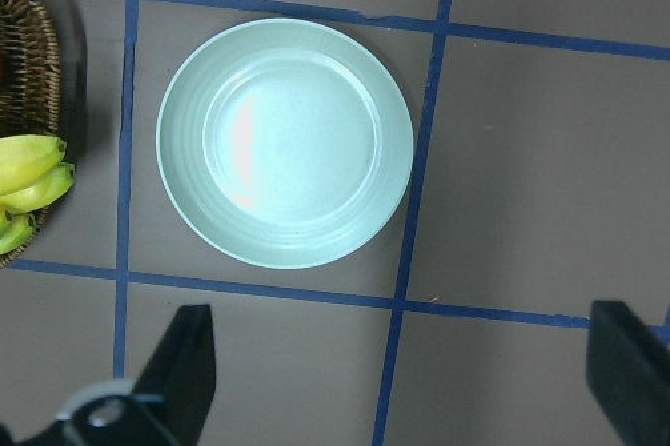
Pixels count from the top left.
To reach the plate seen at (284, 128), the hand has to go left.
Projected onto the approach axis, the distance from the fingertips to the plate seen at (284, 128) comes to 336 mm.
